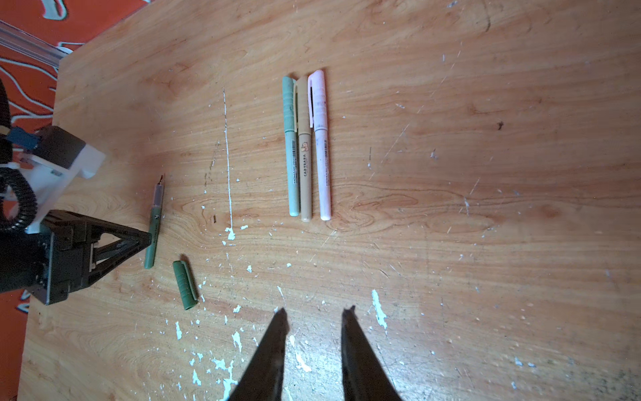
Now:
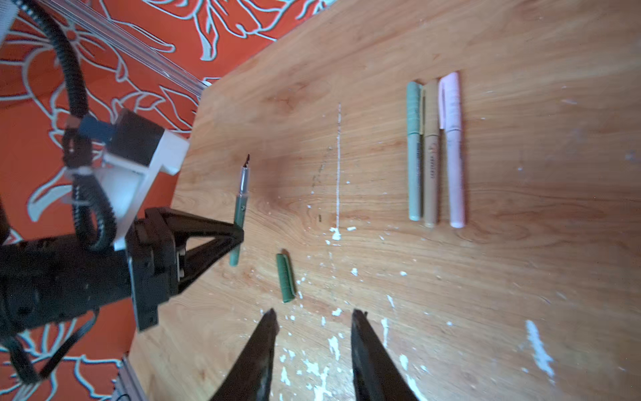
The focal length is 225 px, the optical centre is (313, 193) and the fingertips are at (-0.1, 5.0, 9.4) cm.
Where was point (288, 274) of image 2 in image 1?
[188, 281]
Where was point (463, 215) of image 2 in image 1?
[329, 209]
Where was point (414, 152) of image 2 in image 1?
[291, 150]
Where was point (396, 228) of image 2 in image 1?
[281, 223]
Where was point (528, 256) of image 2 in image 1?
[373, 239]
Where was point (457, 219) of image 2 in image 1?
[324, 212]
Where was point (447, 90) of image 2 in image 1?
[314, 88]
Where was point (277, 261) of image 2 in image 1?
[175, 269]
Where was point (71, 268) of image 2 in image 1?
out of view
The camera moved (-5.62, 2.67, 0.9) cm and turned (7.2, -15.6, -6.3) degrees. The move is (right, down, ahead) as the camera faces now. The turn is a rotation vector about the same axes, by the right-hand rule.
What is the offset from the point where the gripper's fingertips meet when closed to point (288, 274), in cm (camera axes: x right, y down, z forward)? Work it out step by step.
Same point in image 1: (188, 281)
Lens distortion: small
With the camera's turn undone = (188, 281) rotated by (-7.2, 15.6, 6.3) degrees = (245, 293)
Shift in x = 245 − 288 = -43 px
Pixels from centre = 245 − 313 = -68 px
Depth = (focal length × move right − pixels from centre × move ahead) ÷ shift = (225 × (-5.62) − (-68) × 0.9) ÷ (-43) = (-1264.5 − (-61.2)) ÷ (-43) = -1203.3 ÷ (-43) = 28.0 cm
Right of the camera ≈ -3.1 cm
Down from the camera ≈ 9.4 cm
Offset = (right, down, depth) − fingertips = (-3.1, 9.4, 28.0) − (-0.1, 5.0, 9.4) = (-3.0, 4.4, 18.6) cm
If I closed now, would that point be between the fingertips? no
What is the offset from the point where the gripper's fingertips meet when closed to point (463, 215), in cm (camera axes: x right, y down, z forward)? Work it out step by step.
Same point in image 1: (329, 209)
Lens distortion: small
With the camera's turn undone = (329, 209) rotated by (-7.2, 15.6, 6.3) degrees = (391, 245)
Shift in x = 391 − 463 = -72 px
Pixels from centre = 391 − 313 = 78 px
Depth = (focal length × move right − pixels from centre × move ahead) ÷ shift = (225 × (-5.62) − 78 × 0.9) ÷ (-72) = (-1264.5 − 70.2) ÷ (-72) = -1334.7 ÷ (-72) = 18.5 cm
Right of the camera = (x − centre x) × depth ÷ focal length = (463 − 313) × 18.5 ÷ 225 = 12.3 cm
Down from the camera = (y − centre y) × depth ÷ focal length = (215 − 193) × 18.5 ÷ 225 = 1.8 cm
Offset = (right, down, depth) − fingertips = (12.3, 1.8, 18.5) − (-0.1, 5.0, 9.4) = (12.4, -3.2, 9.1) cm
If I closed now, would that point be between the fingertips? no
